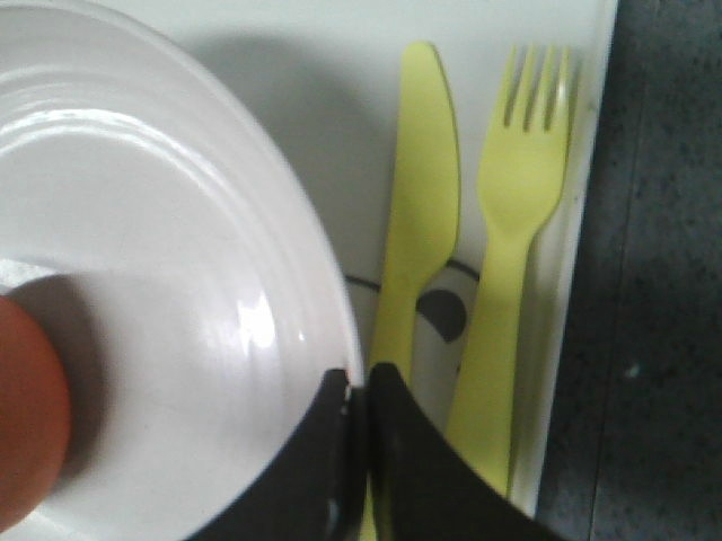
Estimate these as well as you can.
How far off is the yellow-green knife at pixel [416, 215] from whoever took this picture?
18.2 cm

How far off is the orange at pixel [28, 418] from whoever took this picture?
15.2 cm

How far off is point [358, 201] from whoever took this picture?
19.2 cm

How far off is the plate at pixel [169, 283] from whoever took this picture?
16.0 cm

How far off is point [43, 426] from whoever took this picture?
15.6 cm

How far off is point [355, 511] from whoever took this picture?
9.6 cm

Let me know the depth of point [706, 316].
16.1 cm

